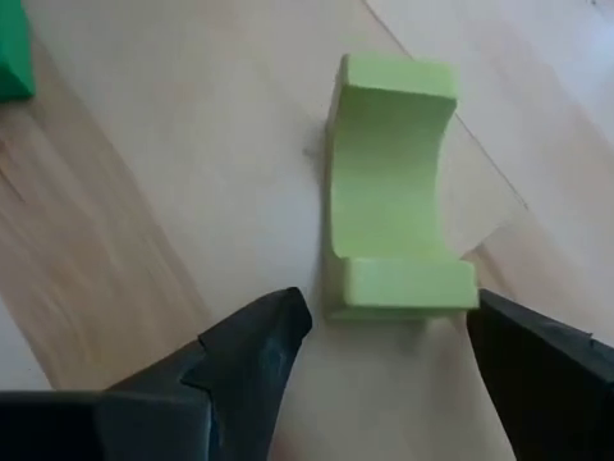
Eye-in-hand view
Q1. Checking: how far is the point at 531,242 from my camera right now (cm)?
A1. 11.2 centimeters

Q2. Checking: how far is the point at 605,136 from my camera right now (cm)?
A2. 12.4 centimeters

Q3. Checking: how far is the point at 291,202 from my camera right now (cm)?
A3. 11.0 centimeters

Q4. Checking: how far is the point at 494,379 from my camera right now (cm)?
A4. 8.8 centimeters

